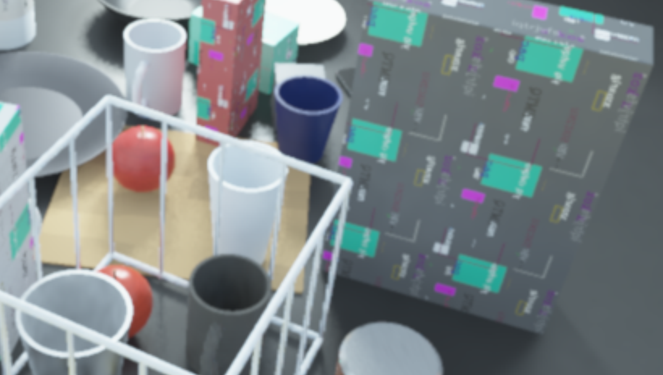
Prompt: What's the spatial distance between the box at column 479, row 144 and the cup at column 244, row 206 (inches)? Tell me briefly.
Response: ~8.1 inches

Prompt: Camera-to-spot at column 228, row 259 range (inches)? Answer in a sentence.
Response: Its depth is about 31.2 inches.

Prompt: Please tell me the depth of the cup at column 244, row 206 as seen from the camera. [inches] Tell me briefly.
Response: Depth: 32.7 inches.

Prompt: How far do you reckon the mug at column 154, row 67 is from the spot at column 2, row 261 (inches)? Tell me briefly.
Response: Somewhere around 13.9 inches.

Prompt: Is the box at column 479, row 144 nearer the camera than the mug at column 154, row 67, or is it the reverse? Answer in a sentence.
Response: That's the box.

